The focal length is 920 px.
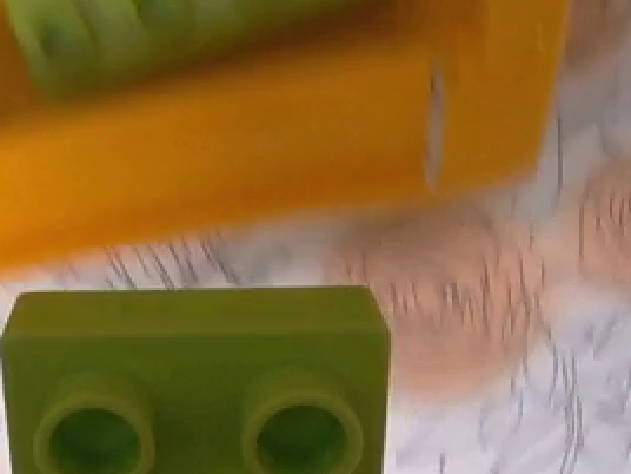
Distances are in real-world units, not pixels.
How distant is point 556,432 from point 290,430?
0.11m

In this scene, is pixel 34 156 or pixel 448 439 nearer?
pixel 34 156

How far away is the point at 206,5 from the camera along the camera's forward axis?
5.68 inches

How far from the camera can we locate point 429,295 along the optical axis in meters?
0.17

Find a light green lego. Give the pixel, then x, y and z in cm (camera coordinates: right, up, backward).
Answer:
(201, 472), at (-1.0, -2.0, -7.6)

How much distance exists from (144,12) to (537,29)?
2.39 inches

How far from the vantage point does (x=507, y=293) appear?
0.17 m

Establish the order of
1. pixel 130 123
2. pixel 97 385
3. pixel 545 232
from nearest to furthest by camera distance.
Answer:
pixel 97 385
pixel 130 123
pixel 545 232

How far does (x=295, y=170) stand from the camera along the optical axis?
5.24 inches

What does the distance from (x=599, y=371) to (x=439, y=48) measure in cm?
7.8

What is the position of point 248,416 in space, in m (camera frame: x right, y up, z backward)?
(-0.005, -0.014, -0.073)

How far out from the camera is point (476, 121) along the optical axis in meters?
0.13

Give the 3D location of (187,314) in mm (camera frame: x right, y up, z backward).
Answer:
(-11, -7, -77)

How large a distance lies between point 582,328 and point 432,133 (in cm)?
6.1

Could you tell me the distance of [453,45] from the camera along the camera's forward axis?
0.12 metres

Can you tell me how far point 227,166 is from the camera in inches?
5.16

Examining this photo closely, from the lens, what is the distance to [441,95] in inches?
4.95

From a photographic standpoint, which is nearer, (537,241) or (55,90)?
(55,90)
